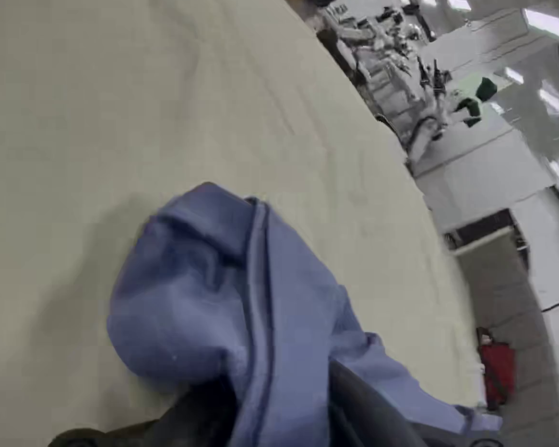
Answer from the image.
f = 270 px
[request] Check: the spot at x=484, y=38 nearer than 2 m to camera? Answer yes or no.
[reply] No
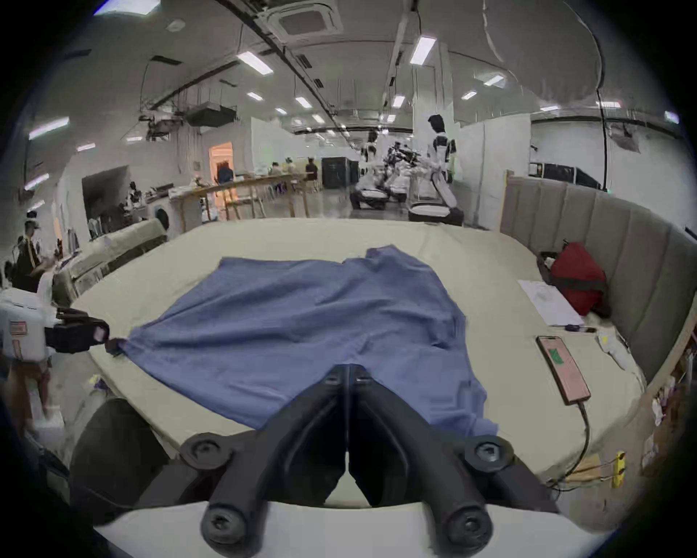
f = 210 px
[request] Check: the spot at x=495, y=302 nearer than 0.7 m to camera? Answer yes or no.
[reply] Yes
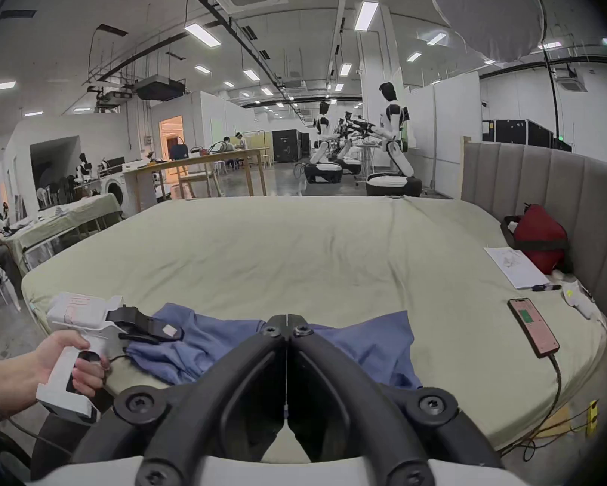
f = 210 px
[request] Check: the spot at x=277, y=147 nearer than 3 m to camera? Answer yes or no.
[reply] No
